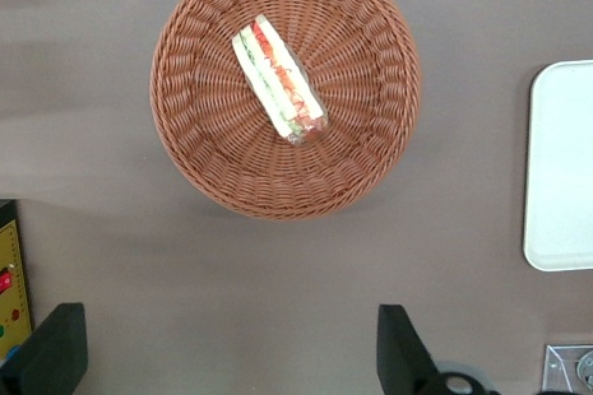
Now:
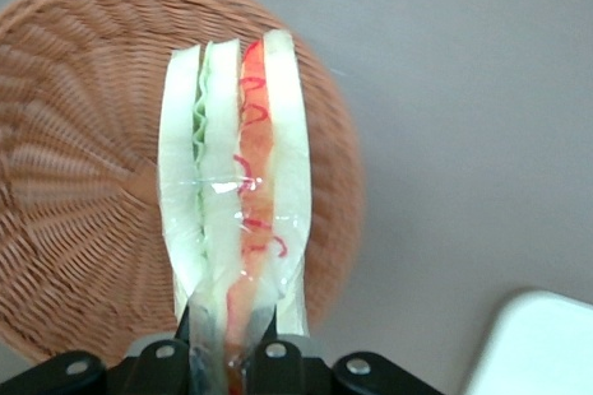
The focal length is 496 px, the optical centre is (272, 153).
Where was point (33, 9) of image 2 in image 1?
[188, 8]
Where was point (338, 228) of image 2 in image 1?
[406, 64]
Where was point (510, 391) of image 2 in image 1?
[558, 137]
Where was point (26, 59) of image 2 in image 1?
[187, 42]
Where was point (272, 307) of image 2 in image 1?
moved
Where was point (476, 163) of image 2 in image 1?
out of view
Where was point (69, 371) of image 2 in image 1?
on the gripper
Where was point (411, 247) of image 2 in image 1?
[457, 68]
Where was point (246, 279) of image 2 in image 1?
moved
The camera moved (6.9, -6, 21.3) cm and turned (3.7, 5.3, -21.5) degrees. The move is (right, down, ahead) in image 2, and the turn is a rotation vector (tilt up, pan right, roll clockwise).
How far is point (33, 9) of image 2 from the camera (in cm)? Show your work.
In image 1: (188, 8)
Lens distortion: small
With the camera's turn undone = (188, 8) rotated by (-3.7, -5.3, 21.5) degrees = (196, 11)
Parallax in x = 196 - 33 = 163 px
Pixels from centre = 196 - 272 = -76 px
Depth = (focal length × move right - pixels from centre × move ahead) / parallax = (496 × 6.9 - (-76) × 21.3) / 163 = (3422.4 - (-1618.8)) / 163 = 5041.2 / 163 = 30.9 cm
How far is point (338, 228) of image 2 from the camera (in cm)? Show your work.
In image 1: (406, 64)
Lens distortion: small
With the camera's turn undone = (406, 64) rotated by (-3.7, -5.3, 21.5) degrees = (375, 143)
Parallax in y = 143 - 228 = -85 px
Pixels from centre = 143 - 153 = -10 px
Depth = (focal length × move down - pixels from centre × move ahead) / parallax = (496 × (-6) - (-10) × 21.3) / (-85) = (-2976 - (-213)) / (-85) = -2763 / (-85) = 32.5 cm
